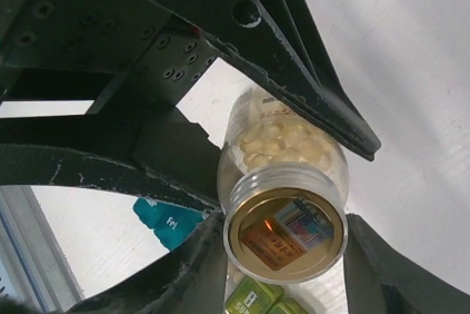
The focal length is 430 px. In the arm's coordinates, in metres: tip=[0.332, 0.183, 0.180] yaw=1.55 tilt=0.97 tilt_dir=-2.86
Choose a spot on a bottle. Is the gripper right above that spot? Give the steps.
Bottle: at (283, 174)
Where the gripper would land: (287, 222)
Error right in the image ≈ 0.005 m
Error up in the image ≈ 0.017 m
Image right, in the arm's axes = (cos(yaw), sin(yaw)) = (cos(1.55), sin(1.55)) = (0.021, 1.000)
Image up, in the arm's axes = (-sin(yaw), cos(yaw)) = (-1.000, 0.021)
Move = error right × image right + error up × image up = 0.005 × (0.021, 1.000) + 0.017 × (-1.000, 0.021) = (-0.017, 0.005) m
Target = tip + move = (0.332, 0.183) + (-0.017, 0.005) = (0.315, 0.188) m
Distance to move = √((-0.017)² + 0.005²) = 0.018 m
Lined up (within 0.02 m)? 0.018 < 0.02, so yes
